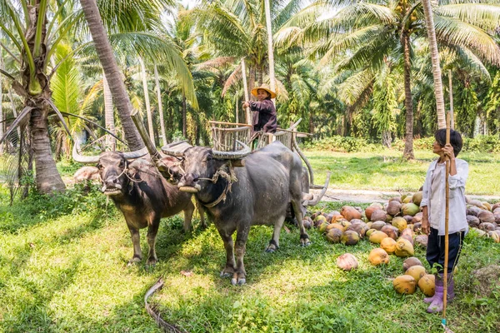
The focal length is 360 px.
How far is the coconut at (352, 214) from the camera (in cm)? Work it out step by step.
Edge pixels: (340, 213), (361, 213)
Physical size ≈ 37.4 cm
Apparent size = 361 − 340 = 21 px
Depth = focal length × physical size / apparent size = 360 × 37.4 / 21 = 641.1 cm
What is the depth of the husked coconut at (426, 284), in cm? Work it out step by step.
Edge pixels: (426, 273), (426, 297)
Physical size ≈ 24.0 cm
Apparent size = 297 − 273 = 24 px
Depth = focal length × physical size / apparent size = 360 × 24.0 / 24 = 360.0 cm
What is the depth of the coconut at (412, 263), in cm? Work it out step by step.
Edge pixels: (402, 268), (421, 262)
Physical size ≈ 23.5 cm
Apparent size = √((421 − 402)² + (268 − 262)²) = 20 px
Depth = focal length × physical size / apparent size = 360 × 23.5 / 20 = 423.0 cm
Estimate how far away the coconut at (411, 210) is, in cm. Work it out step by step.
Edge pixels: (401, 209), (419, 209)
Physical size ≈ 30.6 cm
Apparent size = 419 − 401 = 18 px
Depth = focal length × physical size / apparent size = 360 × 30.6 / 18 = 612.0 cm
